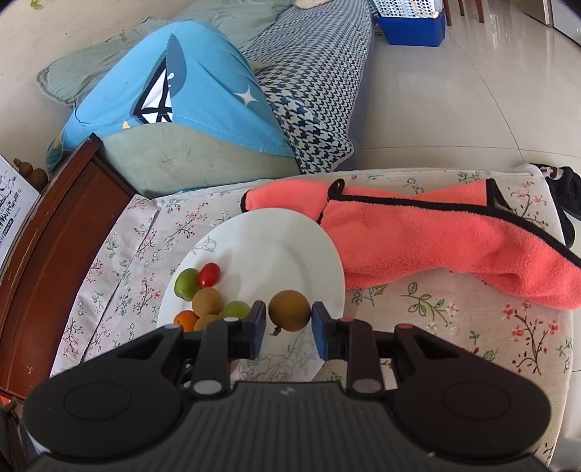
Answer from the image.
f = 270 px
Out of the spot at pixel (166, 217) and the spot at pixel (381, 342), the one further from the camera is the spot at pixel (166, 217).
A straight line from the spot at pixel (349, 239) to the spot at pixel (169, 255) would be 251 mm long.
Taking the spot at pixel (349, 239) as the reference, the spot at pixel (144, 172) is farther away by 203 mm.
